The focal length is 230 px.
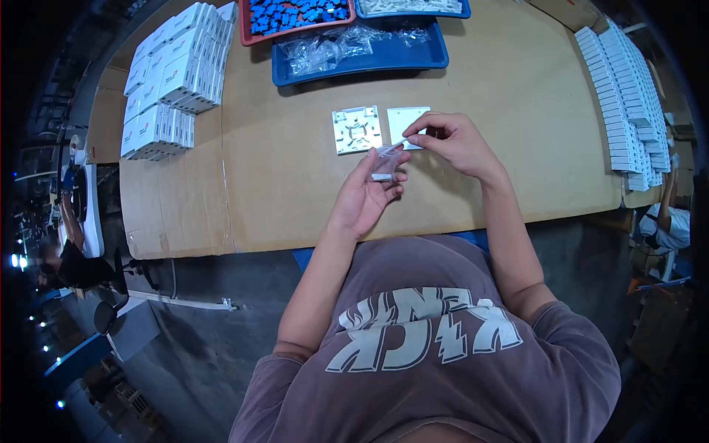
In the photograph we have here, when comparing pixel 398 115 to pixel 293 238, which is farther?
pixel 293 238

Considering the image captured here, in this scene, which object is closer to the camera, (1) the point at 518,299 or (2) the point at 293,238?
(1) the point at 518,299

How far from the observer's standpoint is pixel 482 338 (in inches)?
8.31

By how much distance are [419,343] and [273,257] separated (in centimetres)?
117.9

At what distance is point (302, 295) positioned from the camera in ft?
1.226

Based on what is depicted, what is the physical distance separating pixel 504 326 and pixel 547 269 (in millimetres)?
1364

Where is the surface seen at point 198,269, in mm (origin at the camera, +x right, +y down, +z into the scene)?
(-1164, 301, 1314)

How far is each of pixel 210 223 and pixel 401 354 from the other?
50.0 centimetres

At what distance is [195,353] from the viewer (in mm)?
1474

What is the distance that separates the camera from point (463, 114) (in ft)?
0.866

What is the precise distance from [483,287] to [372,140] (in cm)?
33.0

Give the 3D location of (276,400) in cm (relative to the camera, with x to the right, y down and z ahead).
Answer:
(-10.1, 20.8, 20.1)

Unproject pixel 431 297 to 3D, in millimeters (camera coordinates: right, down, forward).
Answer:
(97, 96, 292)

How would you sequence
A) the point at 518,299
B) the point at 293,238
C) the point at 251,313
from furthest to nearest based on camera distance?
1. the point at 251,313
2. the point at 293,238
3. the point at 518,299

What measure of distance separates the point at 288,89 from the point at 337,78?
10.4cm

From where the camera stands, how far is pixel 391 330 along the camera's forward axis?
26.0 cm

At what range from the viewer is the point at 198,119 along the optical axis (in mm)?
421

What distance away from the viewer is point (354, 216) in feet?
1.180

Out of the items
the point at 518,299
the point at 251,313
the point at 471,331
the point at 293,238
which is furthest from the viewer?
the point at 251,313

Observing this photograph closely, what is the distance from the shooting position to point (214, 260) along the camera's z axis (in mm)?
1301

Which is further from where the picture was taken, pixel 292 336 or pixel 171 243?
pixel 171 243

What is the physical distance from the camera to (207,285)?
1334 mm

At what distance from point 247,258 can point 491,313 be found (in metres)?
1.349
